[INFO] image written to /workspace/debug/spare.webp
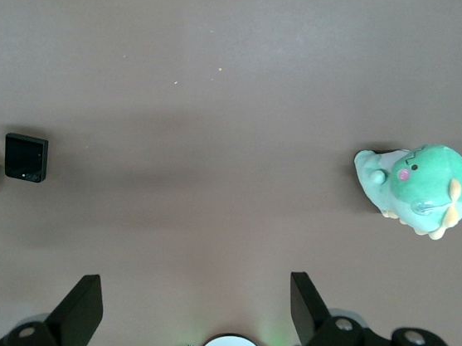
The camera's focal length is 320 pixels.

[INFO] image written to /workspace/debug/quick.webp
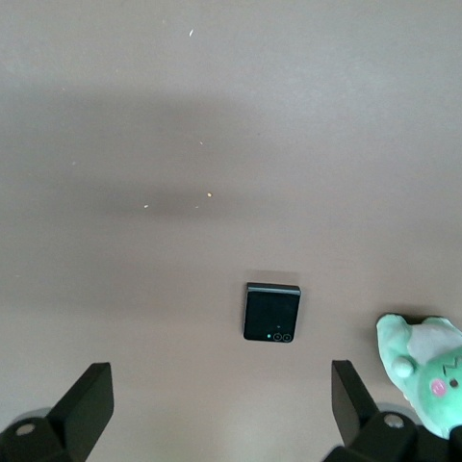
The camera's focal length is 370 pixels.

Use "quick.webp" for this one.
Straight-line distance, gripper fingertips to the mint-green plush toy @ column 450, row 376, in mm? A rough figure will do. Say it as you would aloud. Three hundred nineteen millimetres.
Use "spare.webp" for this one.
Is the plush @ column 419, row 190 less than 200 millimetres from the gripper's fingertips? No.
